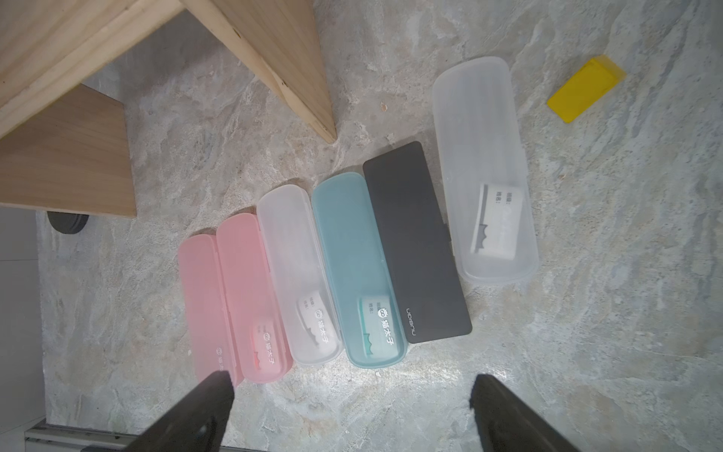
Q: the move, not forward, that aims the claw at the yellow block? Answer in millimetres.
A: right by 217, up by 108
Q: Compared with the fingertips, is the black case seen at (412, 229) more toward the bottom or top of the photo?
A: Top
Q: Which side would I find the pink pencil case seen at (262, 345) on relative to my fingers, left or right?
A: left
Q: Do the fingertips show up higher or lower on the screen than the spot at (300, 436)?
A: Higher
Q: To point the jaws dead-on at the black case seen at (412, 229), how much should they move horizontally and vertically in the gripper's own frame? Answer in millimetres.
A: right by 66, down by 27
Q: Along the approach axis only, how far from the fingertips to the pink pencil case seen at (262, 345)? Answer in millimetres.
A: 197
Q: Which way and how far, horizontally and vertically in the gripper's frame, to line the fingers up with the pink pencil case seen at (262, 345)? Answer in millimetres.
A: left by 127, down by 199
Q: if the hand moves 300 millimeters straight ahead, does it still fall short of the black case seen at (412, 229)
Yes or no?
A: No
